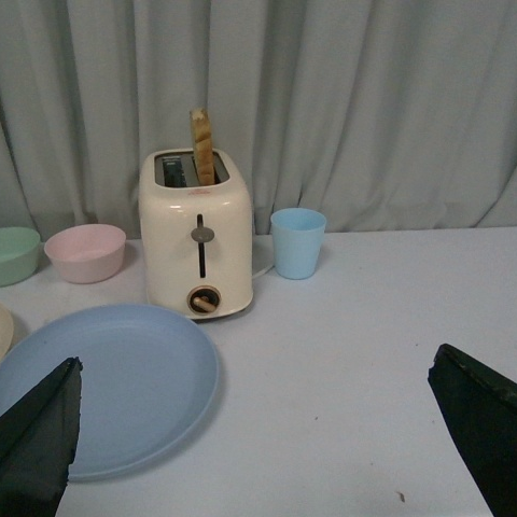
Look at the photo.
Report the depth value at the blue plate near (105, 386). In mm, please. -> 442 millimeters
L/R offset to the blue plate near (105, 386) from the tips (mm)? -> 111 millimeters to the left
In the eye-in-hand camera, how far vertically is the blue plate near (105, 386) from the gripper's approach line (mm)? -> 261 millimeters down
